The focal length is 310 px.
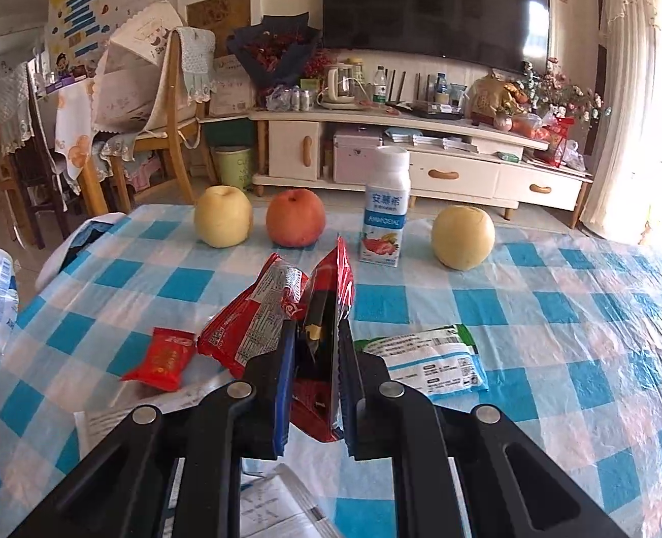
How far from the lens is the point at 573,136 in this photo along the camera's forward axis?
3.841 ft

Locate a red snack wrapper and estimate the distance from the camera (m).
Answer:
[267,316], 0.142 m

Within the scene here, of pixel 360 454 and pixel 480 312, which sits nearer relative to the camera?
pixel 360 454

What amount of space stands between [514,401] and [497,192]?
140.1 cm

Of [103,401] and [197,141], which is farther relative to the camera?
[197,141]

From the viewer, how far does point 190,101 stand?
3.877ft

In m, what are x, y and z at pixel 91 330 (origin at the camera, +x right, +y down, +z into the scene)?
(-0.262, 0.072, 0.265)

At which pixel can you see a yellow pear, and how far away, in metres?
[223, 216], 0.365 metres

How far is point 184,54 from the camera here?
38.78 inches

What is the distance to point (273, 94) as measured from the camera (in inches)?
49.20

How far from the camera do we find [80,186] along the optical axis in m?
1.094

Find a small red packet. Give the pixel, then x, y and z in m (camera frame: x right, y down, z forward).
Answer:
(163,360), at (-0.135, 0.076, 0.222)

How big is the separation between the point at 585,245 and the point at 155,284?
67.8cm

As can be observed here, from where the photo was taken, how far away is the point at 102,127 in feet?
3.551

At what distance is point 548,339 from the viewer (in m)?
0.272

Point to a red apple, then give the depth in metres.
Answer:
(295, 219), 0.374 metres

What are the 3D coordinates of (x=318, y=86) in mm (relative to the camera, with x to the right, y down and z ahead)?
(-55, -890, 1340)

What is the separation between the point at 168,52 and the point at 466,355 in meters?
1.444

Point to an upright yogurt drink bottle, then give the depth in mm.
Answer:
(387, 210), 335 mm

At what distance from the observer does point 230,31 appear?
1.292 meters

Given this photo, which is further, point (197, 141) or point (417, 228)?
point (197, 141)

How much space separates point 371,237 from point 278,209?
0.119m
